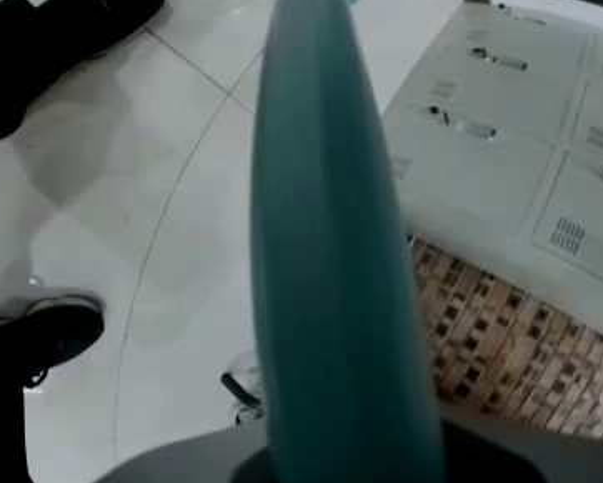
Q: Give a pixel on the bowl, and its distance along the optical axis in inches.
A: No bowl in view.
Q: Where along the depth axis is the thick teal shaft @ column 335, row 245, counting from the camera? (Unit: inches) Digits only.
A: 3
Q: Please report the distance between the lens and the spot at pixel column 502, row 248. (Unit: inches) Digits only.
A: 16
